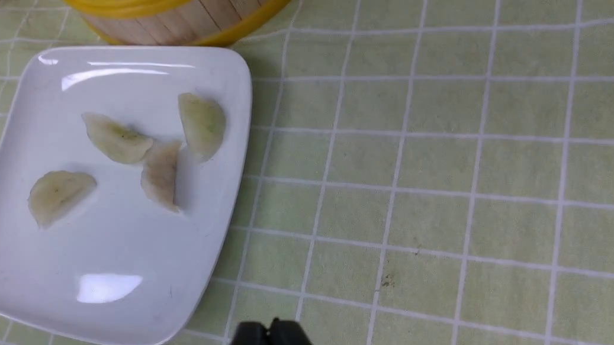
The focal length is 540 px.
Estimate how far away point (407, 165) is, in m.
0.347
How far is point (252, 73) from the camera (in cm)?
41.4
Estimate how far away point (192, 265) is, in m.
0.377
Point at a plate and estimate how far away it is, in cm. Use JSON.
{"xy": [96, 248], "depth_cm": 42.4}
